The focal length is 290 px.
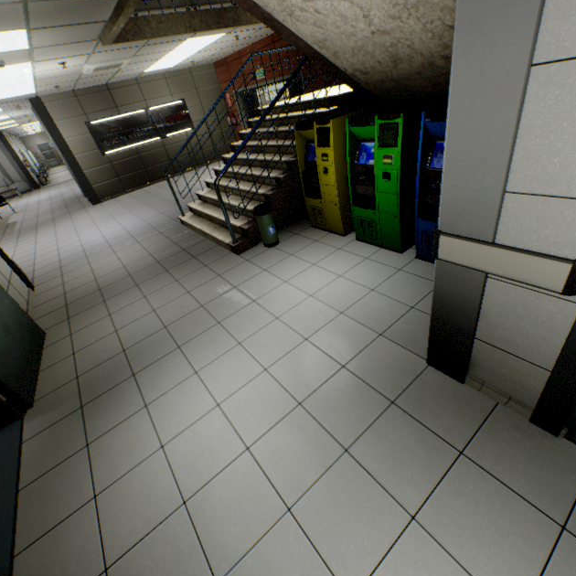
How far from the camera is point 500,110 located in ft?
4.01

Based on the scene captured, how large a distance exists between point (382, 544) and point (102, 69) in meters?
9.68

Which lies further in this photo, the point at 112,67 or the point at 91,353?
the point at 112,67

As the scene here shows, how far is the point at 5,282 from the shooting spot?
4394 mm

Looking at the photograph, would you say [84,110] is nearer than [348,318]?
No

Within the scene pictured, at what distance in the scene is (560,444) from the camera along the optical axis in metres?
1.74

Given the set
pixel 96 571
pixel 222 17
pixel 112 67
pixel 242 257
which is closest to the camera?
pixel 96 571

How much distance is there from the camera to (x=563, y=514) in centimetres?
149

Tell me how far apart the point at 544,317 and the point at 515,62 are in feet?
3.91

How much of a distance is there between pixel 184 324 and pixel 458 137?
3.19m

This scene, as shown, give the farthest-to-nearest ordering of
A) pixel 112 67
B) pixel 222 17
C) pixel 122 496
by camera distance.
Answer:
pixel 112 67
pixel 222 17
pixel 122 496

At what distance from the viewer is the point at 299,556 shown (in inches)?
62.2

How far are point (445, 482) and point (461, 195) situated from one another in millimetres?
1635

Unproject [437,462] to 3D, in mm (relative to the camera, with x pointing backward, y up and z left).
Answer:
(-1800, -1078, -924)

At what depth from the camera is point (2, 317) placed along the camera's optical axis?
10.5 feet

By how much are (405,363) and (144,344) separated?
9.17 feet

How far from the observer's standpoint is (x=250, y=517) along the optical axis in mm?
1778

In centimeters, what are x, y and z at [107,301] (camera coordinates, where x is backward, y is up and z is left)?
(-443, -20, 272)

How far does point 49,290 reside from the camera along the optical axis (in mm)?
5218

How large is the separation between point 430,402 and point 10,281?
6002 mm

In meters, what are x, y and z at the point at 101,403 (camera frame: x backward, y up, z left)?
(-2.78, -1.10, 1.77)

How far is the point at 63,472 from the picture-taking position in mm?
2285
